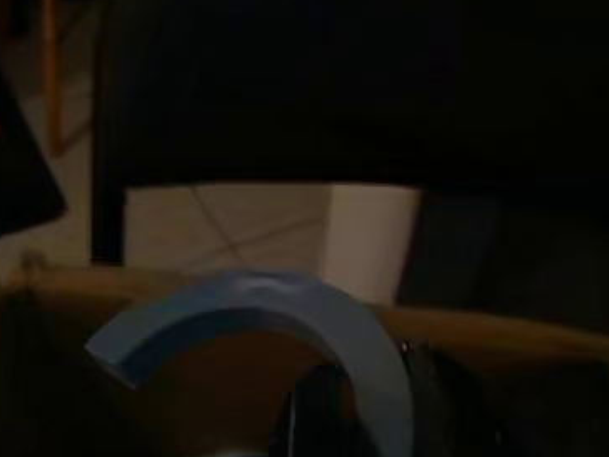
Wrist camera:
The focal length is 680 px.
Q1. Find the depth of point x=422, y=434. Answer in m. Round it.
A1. About 0.08 meters.

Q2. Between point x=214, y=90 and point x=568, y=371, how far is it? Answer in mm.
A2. About 250 millimeters.

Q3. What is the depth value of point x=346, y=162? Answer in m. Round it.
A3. About 0.43 meters.

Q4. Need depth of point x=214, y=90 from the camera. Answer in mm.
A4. About 408 millimeters.

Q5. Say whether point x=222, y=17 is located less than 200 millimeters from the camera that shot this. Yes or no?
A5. No.

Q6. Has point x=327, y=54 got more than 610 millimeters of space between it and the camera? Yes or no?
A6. No.

